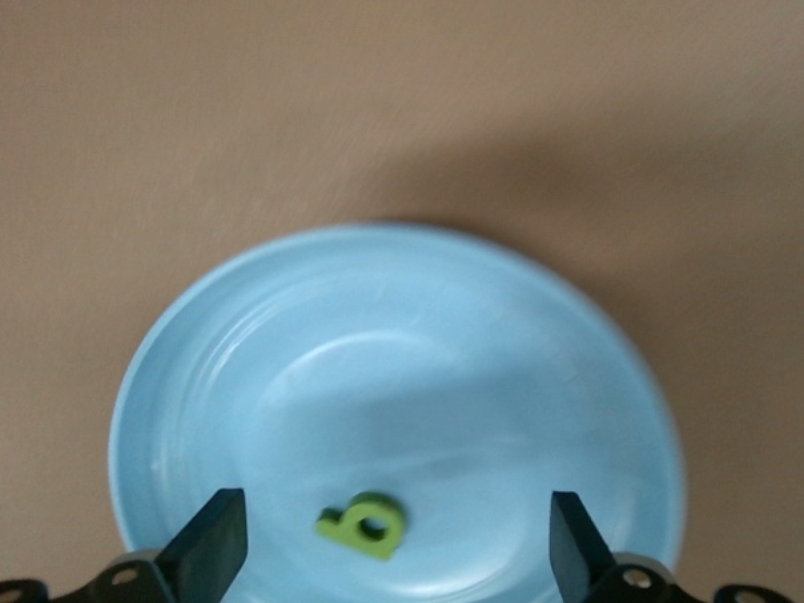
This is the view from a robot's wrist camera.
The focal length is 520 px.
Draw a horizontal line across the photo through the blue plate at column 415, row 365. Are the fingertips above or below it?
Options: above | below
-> below
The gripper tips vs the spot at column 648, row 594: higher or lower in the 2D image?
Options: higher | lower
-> higher
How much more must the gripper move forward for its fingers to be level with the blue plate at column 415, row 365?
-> 2.6 cm
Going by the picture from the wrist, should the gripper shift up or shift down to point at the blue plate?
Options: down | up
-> up
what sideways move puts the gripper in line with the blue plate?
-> 0.5 cm to the right
